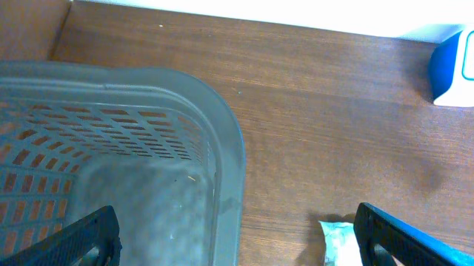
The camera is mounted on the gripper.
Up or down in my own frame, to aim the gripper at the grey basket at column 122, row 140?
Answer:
down
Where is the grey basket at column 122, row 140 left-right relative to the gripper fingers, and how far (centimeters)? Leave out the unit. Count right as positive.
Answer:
-15.4
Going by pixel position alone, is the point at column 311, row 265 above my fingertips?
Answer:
no
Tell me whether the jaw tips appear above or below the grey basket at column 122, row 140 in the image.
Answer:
below
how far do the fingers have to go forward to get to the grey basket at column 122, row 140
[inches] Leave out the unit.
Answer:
8.4
